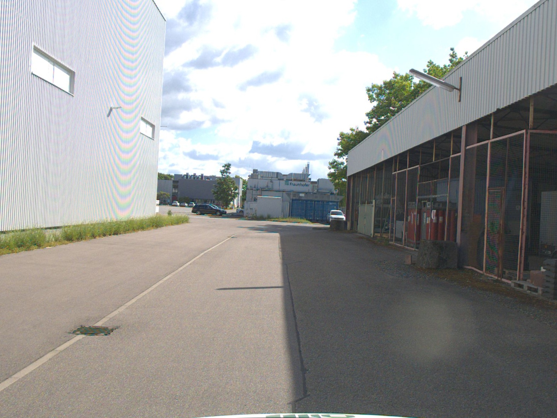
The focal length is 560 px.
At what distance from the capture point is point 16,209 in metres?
19.8

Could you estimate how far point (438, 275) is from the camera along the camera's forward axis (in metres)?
13.7

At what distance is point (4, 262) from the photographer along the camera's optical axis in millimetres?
12711

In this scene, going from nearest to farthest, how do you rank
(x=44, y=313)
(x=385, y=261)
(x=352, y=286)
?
(x=44, y=313), (x=352, y=286), (x=385, y=261)

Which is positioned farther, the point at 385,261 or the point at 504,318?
the point at 385,261

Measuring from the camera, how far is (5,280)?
1032cm

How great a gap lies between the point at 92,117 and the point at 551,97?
20.0m

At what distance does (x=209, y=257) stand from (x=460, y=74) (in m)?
9.11

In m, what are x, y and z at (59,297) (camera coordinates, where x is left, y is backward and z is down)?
(3.57, -9.19, 1.38)

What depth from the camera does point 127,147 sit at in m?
33.7

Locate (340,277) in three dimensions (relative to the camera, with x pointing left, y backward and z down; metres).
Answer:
(-1.42, -12.93, 1.50)

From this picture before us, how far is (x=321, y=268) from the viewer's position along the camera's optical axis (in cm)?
1498

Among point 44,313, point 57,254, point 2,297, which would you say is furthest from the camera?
point 57,254

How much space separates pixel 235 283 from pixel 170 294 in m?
1.76

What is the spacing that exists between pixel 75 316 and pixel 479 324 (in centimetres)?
567

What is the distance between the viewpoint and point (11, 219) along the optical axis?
19409mm

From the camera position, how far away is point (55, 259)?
14.0 m

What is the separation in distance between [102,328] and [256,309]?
2.39 m

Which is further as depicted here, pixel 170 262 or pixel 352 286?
pixel 170 262

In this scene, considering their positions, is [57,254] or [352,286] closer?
[352,286]

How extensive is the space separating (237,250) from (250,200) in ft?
185

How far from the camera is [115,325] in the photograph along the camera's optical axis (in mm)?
7538

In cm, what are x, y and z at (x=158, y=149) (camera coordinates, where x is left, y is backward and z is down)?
(900, -4222, -425)
